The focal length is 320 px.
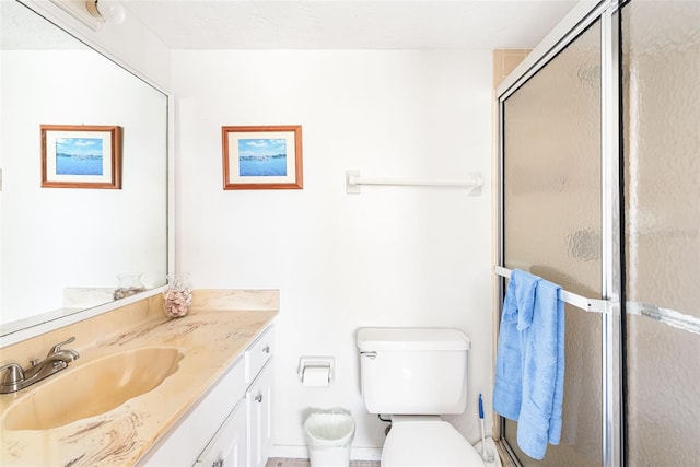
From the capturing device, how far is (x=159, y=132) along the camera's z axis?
1.64m

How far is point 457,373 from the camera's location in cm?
156

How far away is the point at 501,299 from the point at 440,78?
1235mm

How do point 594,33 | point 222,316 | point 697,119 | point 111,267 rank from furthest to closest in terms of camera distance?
point 222,316 > point 111,267 > point 594,33 > point 697,119

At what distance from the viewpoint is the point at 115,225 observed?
139 cm

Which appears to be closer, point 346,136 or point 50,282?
point 50,282

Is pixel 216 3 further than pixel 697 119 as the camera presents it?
Yes

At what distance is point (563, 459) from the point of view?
4.10 ft

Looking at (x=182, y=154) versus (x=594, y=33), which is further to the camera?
(x=182, y=154)

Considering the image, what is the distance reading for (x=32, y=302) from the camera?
1022mm

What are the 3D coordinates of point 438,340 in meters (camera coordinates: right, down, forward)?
(0.43, 0.53, 1.58)

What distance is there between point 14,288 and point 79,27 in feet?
3.10

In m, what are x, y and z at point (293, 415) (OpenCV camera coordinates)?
(-0.31, 0.99, 1.75)

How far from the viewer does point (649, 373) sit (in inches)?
35.8

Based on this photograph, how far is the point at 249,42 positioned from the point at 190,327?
145cm

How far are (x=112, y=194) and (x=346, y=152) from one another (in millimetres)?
1098

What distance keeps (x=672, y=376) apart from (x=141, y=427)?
1341 millimetres

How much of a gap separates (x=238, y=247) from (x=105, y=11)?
43.7 inches

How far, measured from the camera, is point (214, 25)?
60.6 inches

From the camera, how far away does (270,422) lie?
1646 mm

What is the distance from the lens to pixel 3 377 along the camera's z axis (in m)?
0.90

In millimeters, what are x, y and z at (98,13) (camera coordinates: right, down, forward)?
(-938, -822, 1200)

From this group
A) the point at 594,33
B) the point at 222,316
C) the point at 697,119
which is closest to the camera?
the point at 697,119
